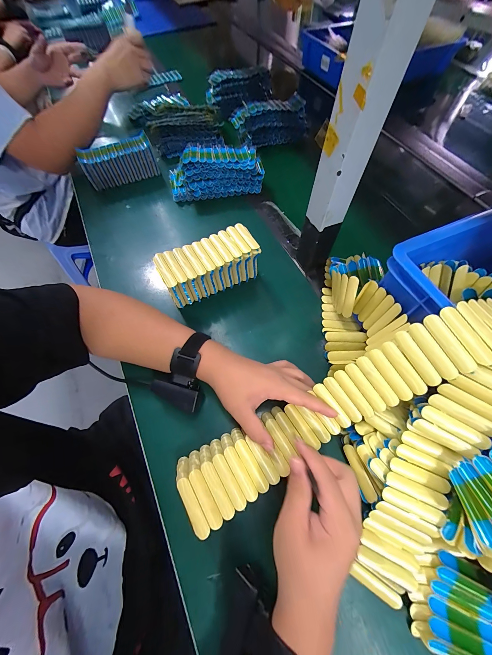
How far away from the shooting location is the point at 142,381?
371mm

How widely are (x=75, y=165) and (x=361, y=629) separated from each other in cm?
87.3

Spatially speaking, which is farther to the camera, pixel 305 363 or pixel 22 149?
pixel 22 149

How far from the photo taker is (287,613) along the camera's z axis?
0.679 feet

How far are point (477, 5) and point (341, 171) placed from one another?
1770 mm

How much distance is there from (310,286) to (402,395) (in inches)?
9.32

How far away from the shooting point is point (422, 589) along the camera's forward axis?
0.849ft

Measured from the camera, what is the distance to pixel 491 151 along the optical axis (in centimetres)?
121.6

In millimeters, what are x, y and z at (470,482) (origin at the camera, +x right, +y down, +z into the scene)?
(215, 148, 236)

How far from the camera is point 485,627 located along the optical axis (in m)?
0.24

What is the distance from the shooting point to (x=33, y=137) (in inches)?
20.02

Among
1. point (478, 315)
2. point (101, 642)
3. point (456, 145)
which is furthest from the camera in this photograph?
point (456, 145)

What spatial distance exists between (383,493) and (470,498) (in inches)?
2.88

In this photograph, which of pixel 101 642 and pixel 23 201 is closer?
pixel 101 642

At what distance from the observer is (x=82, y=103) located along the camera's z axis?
0.77m

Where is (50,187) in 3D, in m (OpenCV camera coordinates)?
(-0.539, -0.388, 0.681)

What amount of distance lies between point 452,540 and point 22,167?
3.496 ft

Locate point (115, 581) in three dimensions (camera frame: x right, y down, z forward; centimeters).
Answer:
(-16.9, 33.0, 31.9)

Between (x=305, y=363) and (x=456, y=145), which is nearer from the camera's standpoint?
(x=305, y=363)

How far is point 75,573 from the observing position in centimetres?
28.0

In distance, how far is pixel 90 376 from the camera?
1104 mm

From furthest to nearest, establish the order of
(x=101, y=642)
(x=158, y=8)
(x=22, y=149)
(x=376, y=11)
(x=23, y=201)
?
(x=158, y=8)
(x=23, y=201)
(x=22, y=149)
(x=101, y=642)
(x=376, y=11)

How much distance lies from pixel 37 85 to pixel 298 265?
0.93 metres
